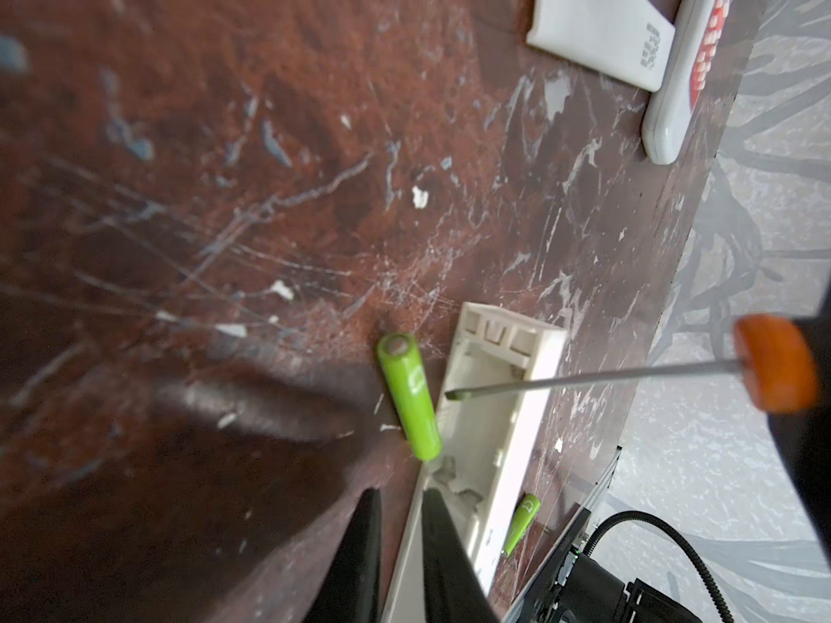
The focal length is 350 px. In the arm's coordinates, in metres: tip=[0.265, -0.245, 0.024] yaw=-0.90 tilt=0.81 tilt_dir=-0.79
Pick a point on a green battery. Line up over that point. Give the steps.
Green battery: at (399, 355)
Going straight down, the gripper lands at: (362, 479)
Gap right in the image ~ 0.008 m
Gap up in the image ~ 0.039 m
Image right, in the arm's axes = (cos(yaw), sin(yaw)) = (cos(-0.90), sin(-0.90)) = (0.622, -0.783)
Image up, in the arm's axes = (-sin(yaw), cos(yaw)) = (0.783, 0.622)
Move = gap right * image right + gap up * image up = 0.008 * (0.622, -0.783) + 0.039 * (0.783, 0.622) = (0.036, 0.018) m
New position = tip + move = (0.265, -0.245) + (0.036, 0.018) = (0.301, -0.227) m
Distance to move = sqrt(0.036**2 + 0.018**2) = 0.040 m
Already lined up (within 0.02 m)? 0.040 >= 0.02, so no
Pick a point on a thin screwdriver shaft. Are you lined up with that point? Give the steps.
Thin screwdriver shaft: at (520, 386)
Going straight down, the gripper lands at: (362, 479)
Gap right in the image ~ 0.037 m
Gap up in the image ~ 0.026 m
Image right, in the arm's axes = (cos(yaw), sin(yaw)) = (cos(-0.90), sin(-0.90)) = (0.622, -0.783)
Image up, in the arm's axes = (-sin(yaw), cos(yaw)) = (0.783, 0.622)
Move = gap right * image right + gap up * image up = 0.037 * (0.622, -0.783) + 0.026 * (0.783, 0.622) = (0.043, -0.013) m
New position = tip + move = (0.265, -0.245) + (0.043, -0.013) = (0.308, -0.258) m
Distance to move = sqrt(0.043**2 + (-0.013)**2) = 0.045 m
Lined up (within 0.02 m)? 0.045 >= 0.02, so no
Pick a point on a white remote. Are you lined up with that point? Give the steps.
White remote: at (697, 44)
Going straight down, the gripper lands at: (362, 479)
Gap right in the image ~ 0.230 m
Gap up in the image ~ 0.137 m
Image right, in the arm's axes = (cos(yaw), sin(yaw)) = (cos(-0.90), sin(-0.90)) = (0.622, -0.783)
Image up, in the arm's axes = (-sin(yaw), cos(yaw)) = (0.783, 0.622)
Move = gap right * image right + gap up * image up = 0.230 * (0.622, -0.783) + 0.137 * (0.783, 0.622) = (0.250, -0.095) m
New position = tip + move = (0.265, -0.245) + (0.250, -0.095) = (0.515, -0.340) m
Distance to move = sqrt(0.250**2 + (-0.095)**2) = 0.267 m
Lined up (within 0.02 m)? 0.267 >= 0.02, so no
